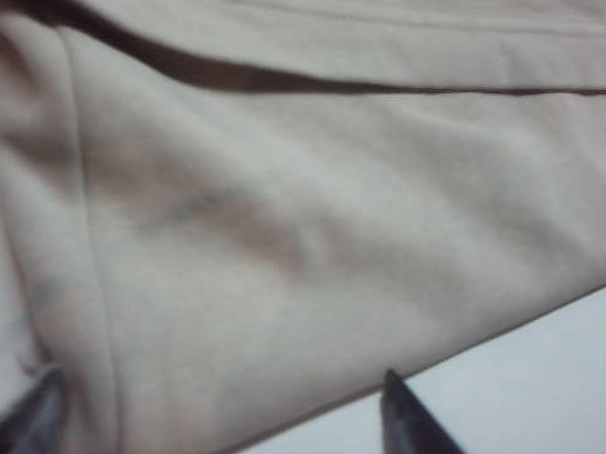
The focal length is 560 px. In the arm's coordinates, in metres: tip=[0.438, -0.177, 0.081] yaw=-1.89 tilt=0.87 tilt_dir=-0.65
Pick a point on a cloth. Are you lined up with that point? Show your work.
Cloth: pixel (322, 120)
Spot straight below the gripper: (175, 376)
Gap right in the image ≈ 0.033 m
Gap up in the image ≈ 0.065 m
Image right, in the arm's axes = (cos(yaw), sin(yaw)) = (cos(-1.89), sin(-1.89)) = (-0.314, -0.949)
Image up, in the arm's axes = (-sin(yaw), cos(yaw)) = (0.949, -0.314)
Move = gap right × image right + gap up × image up = 0.033 × (-0.314, -0.949) + 0.065 × (0.949, -0.314) = (0.051, -0.052) m
New position = tip + move = (0.438, -0.177) + (0.051, -0.052) = (0.489, -0.229) m
Distance to move = √(0.051² + (-0.052)²) = 0.073 m
Lined up (within 0.02 m)? 0.073 ≥ 0.02, so no
